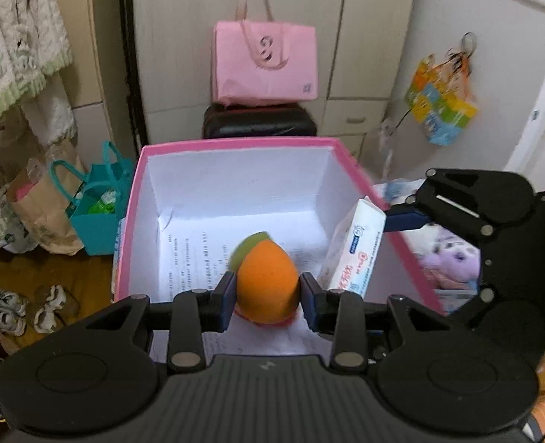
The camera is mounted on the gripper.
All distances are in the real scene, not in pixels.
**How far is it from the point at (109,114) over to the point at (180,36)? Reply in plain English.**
From the point at (109,114) to the point at (180,36) it is 434 mm.

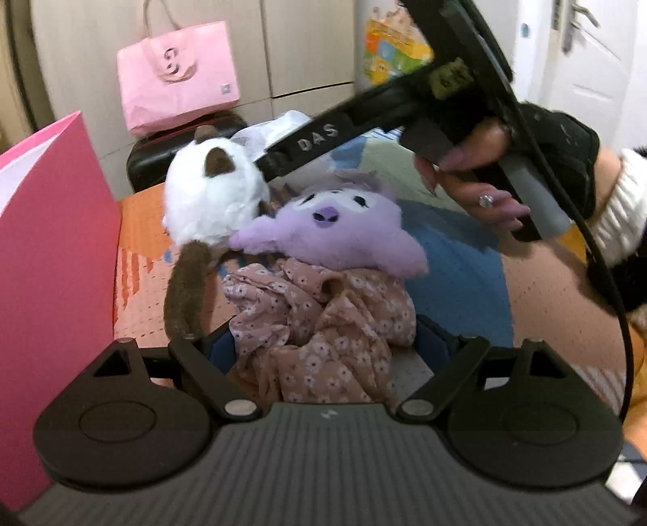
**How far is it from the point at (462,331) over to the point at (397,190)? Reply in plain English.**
From the point at (462,331) to the point at (397,190) it is 140 mm.

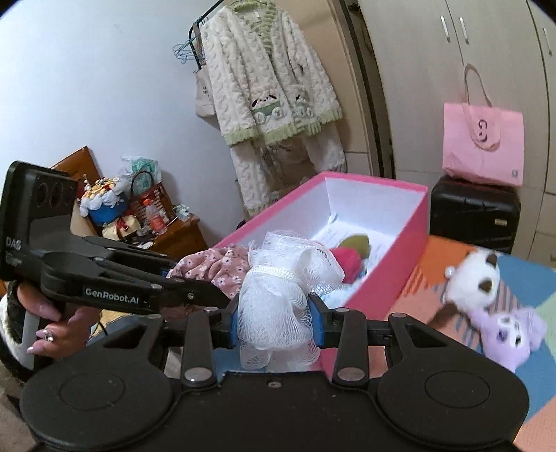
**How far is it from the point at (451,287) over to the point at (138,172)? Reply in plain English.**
From the point at (451,287) to the point at (138,172) it is 1334 mm.

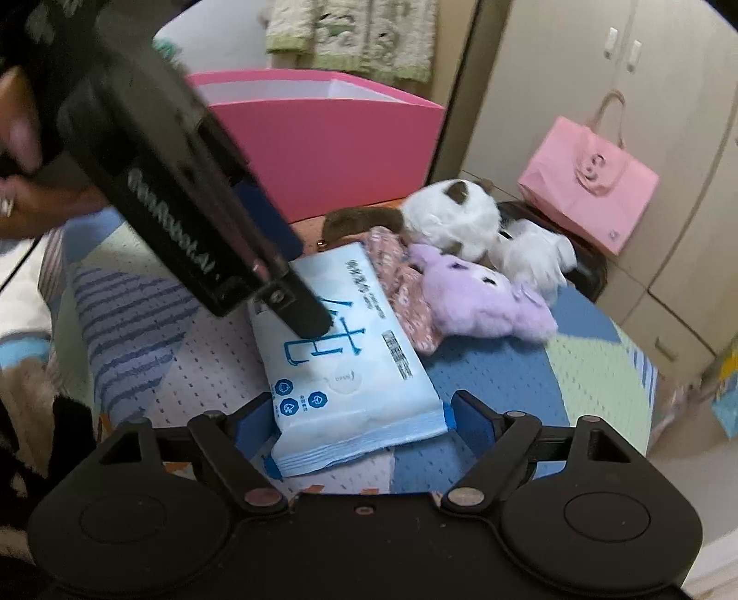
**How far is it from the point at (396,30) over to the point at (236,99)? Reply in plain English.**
From the point at (396,30) to the point at (236,99) it is 880 mm.

